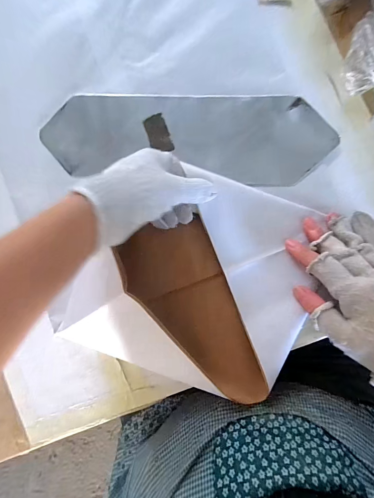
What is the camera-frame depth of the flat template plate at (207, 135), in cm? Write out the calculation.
Edge pixels: (39, 139), (339, 139)
Physical size across the view ≈ 33.9 cm
Apparent size = 339 - 39 = 300 px
Focal length ≈ 280 px
Distance from the camera = focal length × physical size / apparent size = 280 × 33.9 / 300 = 31.6 cm
